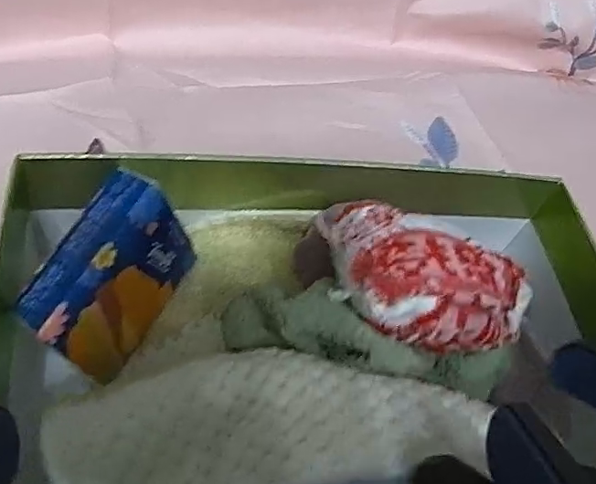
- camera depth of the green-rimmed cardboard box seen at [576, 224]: 26.6 cm
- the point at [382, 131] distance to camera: 37.0 cm
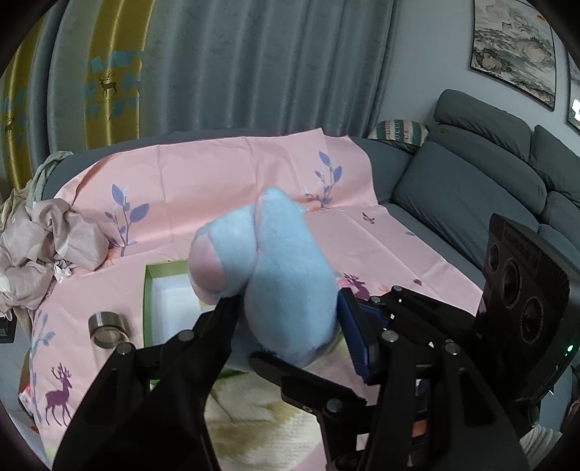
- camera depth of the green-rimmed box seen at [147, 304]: 26.7 cm
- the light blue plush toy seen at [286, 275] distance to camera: 9.3 cm
